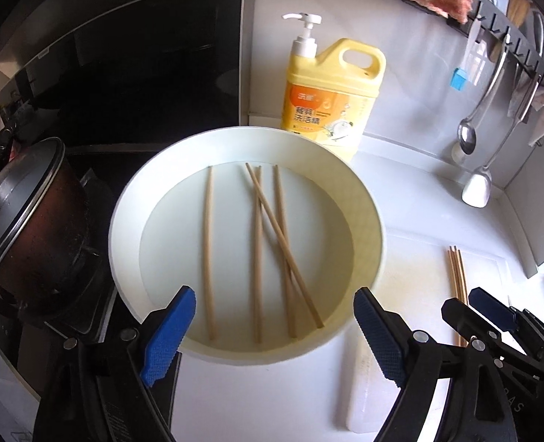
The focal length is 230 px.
### Estimate the distance from the camera to the white round basin at (126,224). Give it in centimeters. Tell me briefly.
Roughly 21.8 centimeters.

### Is pixel (106,151) more in the foreground than the yellow dish soap bottle at (331,95)? Yes or no?
No.

### Estimate the true distance between the white round basin at (126,224) and the yellow dish soap bottle at (331,95). Give it in centimeters. Tell me briefly.
Best guess: 31.2 centimeters.

### checking depth order, pixel (115,345) or pixel (238,242) nearer the camera? Answer in a sentence.
The nearer one is pixel (115,345).

### Not the pixel distance, the real one: how far is pixel (115,345) from pixel (106,151) in centimeters? Tell me briefly.
Approximately 49.9 centimeters.

